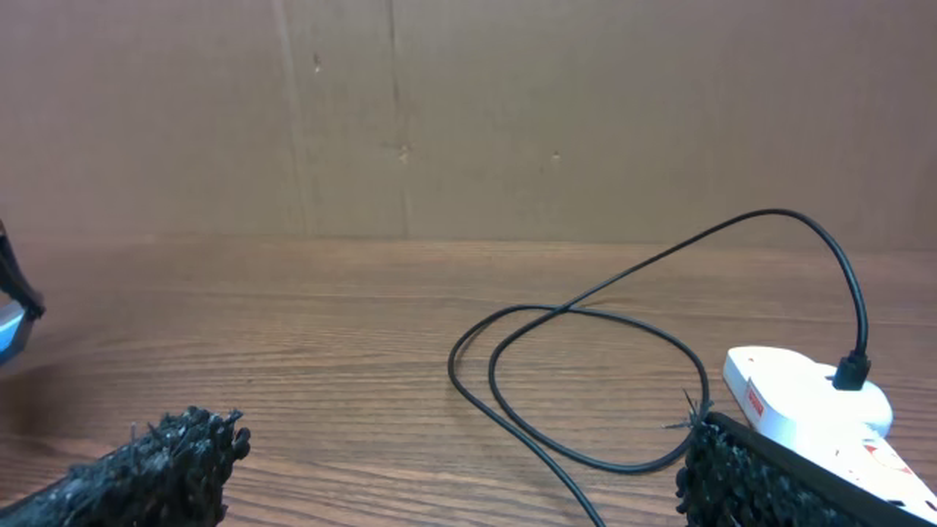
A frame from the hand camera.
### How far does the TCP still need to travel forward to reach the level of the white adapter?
13 centimetres

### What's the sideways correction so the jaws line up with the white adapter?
20 centimetres right

